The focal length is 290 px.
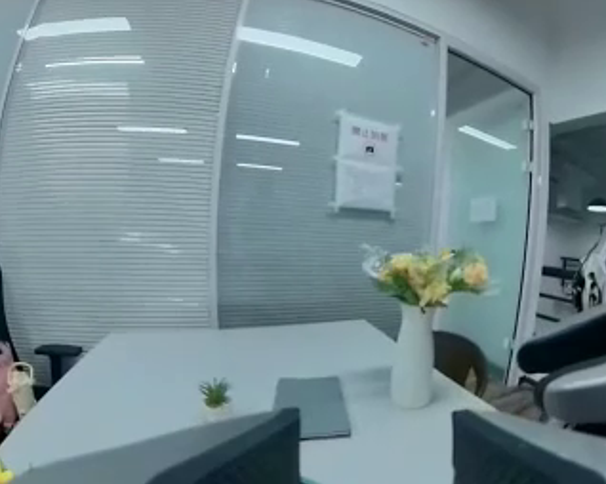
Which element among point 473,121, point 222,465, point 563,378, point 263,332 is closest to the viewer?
point 222,465

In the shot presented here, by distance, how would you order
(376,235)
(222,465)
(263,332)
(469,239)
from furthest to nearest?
(469,239), (376,235), (263,332), (222,465)

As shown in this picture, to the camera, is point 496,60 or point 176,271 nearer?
point 176,271

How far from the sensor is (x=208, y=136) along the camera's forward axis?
1241 millimetres

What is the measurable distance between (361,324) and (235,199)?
0.759 metres

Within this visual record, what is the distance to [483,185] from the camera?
1.835 metres

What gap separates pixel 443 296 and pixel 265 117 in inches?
44.83

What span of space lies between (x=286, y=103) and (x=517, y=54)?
1.920m

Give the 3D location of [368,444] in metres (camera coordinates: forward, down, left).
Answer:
(0.423, 0.354, -0.097)

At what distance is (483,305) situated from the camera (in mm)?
1959

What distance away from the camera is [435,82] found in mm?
1486

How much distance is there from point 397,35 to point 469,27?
677 millimetres

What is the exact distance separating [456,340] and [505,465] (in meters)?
1.318

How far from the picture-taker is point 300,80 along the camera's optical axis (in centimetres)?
132.1

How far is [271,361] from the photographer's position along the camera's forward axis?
80.0 centimetres

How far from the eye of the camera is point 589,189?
76.99 inches

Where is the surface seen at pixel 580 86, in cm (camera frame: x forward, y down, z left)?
(144.3, -132.1, -204.3)

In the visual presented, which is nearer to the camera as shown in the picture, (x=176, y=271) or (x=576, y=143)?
(x=176, y=271)

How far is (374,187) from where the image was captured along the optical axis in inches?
55.77

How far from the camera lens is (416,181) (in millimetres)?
1479

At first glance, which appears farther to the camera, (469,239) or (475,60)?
(469,239)

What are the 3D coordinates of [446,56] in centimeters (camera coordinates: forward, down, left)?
(147.2, -118.2, -81.0)

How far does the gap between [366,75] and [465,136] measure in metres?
0.906
